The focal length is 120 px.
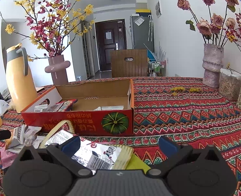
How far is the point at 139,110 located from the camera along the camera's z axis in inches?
14.46

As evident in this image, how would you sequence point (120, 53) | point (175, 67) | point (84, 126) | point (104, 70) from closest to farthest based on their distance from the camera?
point (84, 126), point (120, 53), point (175, 67), point (104, 70)

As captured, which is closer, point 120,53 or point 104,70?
point 120,53

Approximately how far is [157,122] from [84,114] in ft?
0.61

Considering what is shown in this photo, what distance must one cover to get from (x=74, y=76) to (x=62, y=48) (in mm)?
2406

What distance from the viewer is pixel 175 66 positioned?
59.80 inches

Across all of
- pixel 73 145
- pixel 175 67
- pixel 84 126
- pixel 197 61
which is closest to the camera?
pixel 73 145

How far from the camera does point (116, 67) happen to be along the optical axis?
1262 mm

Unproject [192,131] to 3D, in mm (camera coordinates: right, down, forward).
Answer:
(177, 79, 250)

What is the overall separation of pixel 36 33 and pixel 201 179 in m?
0.64

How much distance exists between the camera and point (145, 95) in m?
0.47

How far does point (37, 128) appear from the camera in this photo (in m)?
0.27

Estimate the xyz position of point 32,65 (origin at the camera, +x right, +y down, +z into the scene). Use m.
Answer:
(-2.531, -0.984, 2.686)

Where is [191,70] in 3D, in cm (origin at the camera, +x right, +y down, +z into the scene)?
(72.1, -29.6, 105.4)

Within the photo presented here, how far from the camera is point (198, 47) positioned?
2.795 feet

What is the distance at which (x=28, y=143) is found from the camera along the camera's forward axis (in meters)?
0.21

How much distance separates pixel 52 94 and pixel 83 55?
129.85 inches

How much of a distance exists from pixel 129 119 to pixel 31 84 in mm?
481

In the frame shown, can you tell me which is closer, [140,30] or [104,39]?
[140,30]

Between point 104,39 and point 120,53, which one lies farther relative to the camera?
point 104,39

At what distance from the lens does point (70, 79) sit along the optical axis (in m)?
2.88

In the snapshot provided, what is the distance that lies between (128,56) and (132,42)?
2009mm

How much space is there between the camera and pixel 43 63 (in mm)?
2642
